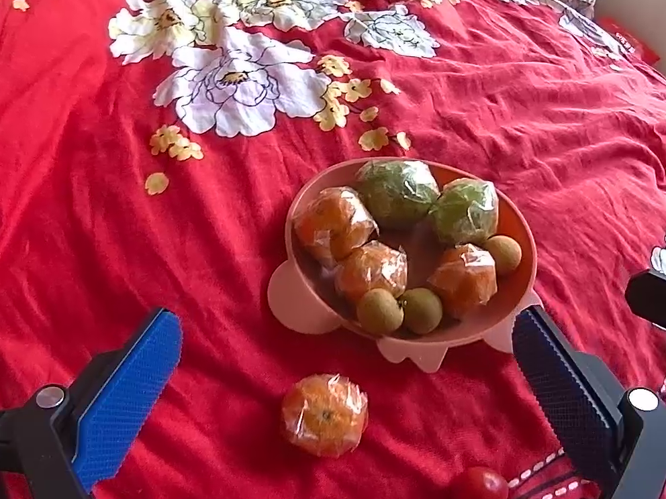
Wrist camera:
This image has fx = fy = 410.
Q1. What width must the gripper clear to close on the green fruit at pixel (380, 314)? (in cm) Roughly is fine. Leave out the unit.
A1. 2

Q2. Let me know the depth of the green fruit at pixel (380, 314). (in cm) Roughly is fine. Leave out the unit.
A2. 20

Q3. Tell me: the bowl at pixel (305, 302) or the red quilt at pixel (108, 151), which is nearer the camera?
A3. bowl

